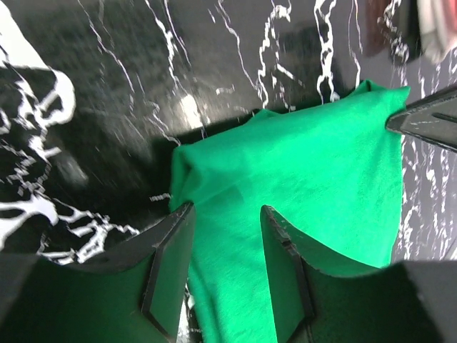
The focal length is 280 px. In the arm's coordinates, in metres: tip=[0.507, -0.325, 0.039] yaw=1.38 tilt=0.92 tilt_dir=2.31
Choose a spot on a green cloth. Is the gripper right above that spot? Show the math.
Green cloth: at (323, 163)
Spot straight below the gripper: (215, 205)
Error right in the image ≈ 0.094 m
Error up in the image ≈ 0.018 m
Image right, in the arm's axes = (cos(yaw), sin(yaw)) = (cos(1.38), sin(1.38)) = (0.190, 0.982)
Image up, in the arm's axes = (-sin(yaw), cos(yaw)) = (-0.982, 0.190)
Move = error right · image right + error up · image up = 0.094 · (0.190, 0.982) + 0.018 · (-0.982, 0.190) = (0.000, 0.096) m
Goal = tip + move = (0.507, -0.325) + (0.000, 0.096) = (0.507, -0.229) m
Length of the move = √(0.000² + 0.096²) = 0.096 m
Lined up (within 0.02 m)? 0.096 ≥ 0.02, so no
